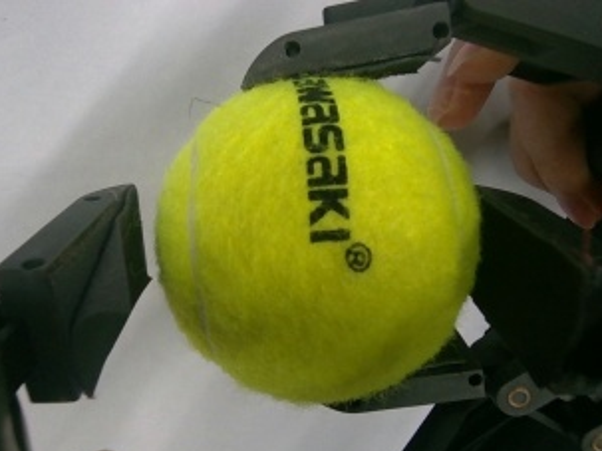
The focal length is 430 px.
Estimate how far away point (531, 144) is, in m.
0.150
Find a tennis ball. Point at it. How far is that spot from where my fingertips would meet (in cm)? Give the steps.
Where the fingertips would meet: at (301, 219), depth ≈ 10.8 cm
Tennis ball: at (318, 211), depth ≈ 6.9 cm
Ahead = object depth - fingertip depth = 6.9 - 10.8 = -3.9 cm
Right of the fingertips ≈ 0.1 cm
Down from the fingertips ≈ 0.0 cm
Distance = sqrt(ahead^2 + right^2 + down^2) = sqrt((-3.9)^2 + 0.1^2 + 0.0^2) = 3.9 cm
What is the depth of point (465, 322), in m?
0.203
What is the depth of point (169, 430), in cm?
17.6
